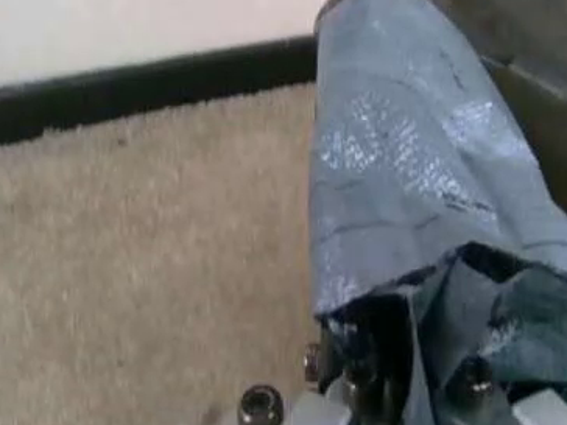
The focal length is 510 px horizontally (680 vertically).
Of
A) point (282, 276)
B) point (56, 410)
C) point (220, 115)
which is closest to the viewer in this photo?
point (56, 410)

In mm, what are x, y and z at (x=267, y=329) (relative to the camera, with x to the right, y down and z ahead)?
(-14, 84, 480)

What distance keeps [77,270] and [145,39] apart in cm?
20.1

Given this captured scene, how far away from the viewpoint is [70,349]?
460 millimetres

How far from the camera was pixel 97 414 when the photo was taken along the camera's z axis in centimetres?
42.9

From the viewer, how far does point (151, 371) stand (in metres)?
0.451

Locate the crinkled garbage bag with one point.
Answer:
[421, 182]

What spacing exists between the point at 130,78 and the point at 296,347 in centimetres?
30.1

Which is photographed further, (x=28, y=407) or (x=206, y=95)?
(x=206, y=95)

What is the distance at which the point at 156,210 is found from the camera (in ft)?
1.799

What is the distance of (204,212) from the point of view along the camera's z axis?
0.552m

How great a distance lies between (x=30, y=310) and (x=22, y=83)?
0.618ft

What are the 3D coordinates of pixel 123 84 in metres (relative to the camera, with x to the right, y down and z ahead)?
(-0.175, -0.106, 0.588)

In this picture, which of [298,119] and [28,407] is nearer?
[28,407]

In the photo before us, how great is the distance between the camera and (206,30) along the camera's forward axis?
1.940 feet

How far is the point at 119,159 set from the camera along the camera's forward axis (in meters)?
0.578

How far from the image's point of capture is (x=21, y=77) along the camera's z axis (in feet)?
1.818

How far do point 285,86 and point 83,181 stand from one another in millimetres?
254
